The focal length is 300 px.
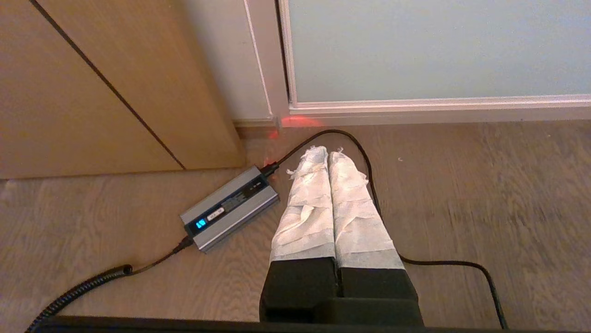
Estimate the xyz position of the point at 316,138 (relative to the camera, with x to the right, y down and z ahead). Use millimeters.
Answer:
(60, -88, 828)

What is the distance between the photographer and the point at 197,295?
676 millimetres

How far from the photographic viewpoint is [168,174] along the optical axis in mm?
815

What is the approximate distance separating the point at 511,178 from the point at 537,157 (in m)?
0.103

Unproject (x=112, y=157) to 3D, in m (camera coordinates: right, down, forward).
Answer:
(-0.435, -0.030, 0.720)

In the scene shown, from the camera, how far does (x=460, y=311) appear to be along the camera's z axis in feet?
2.079

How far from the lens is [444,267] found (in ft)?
2.209

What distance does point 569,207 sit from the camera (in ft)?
2.361

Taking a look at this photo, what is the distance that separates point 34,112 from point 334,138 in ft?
2.124

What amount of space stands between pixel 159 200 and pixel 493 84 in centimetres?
88.2

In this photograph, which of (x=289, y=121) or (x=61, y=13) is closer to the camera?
(x=61, y=13)

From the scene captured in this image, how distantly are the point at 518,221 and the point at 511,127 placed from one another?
10.64 inches

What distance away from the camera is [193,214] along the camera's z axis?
2.301 feet

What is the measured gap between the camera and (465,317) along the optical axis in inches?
24.72

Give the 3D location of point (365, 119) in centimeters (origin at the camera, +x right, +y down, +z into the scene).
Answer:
(19.4, -14.0, 82.6)

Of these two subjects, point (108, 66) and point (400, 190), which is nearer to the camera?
point (108, 66)

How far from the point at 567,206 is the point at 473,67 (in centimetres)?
41.3

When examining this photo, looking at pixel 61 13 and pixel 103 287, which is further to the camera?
pixel 103 287

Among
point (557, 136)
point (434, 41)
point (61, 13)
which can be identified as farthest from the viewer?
point (557, 136)

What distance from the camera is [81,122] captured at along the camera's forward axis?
58.3 centimetres

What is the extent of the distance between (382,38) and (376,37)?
0.52 inches

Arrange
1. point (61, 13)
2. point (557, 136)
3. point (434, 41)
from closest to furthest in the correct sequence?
point (61, 13), point (434, 41), point (557, 136)

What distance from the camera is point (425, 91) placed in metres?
0.757
